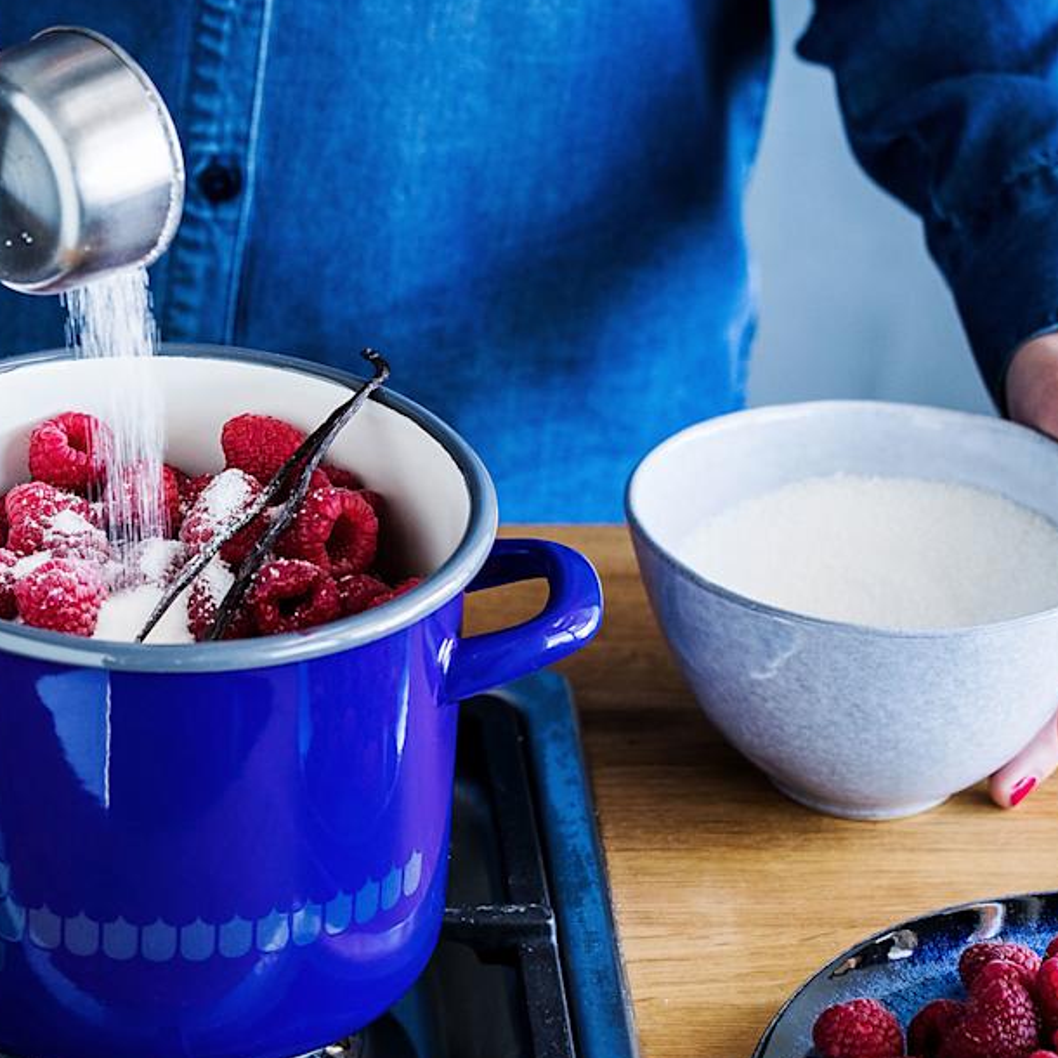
[request] Say which is nearer to the lens: the blue enamel pot or the white ceramic bowl. Answer in JSON.
[reply] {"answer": "blue enamel pot"}
[request] what depth is the stainless steel measuring cup at
(in centimeters) Answer in JSON.
[reply] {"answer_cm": 99.4}
[request] Can you tell how far the vanilla bean pod at [267, 498] is from the camera? (in centimeters) Answer in JSON.
[reply] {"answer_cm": 101.2}
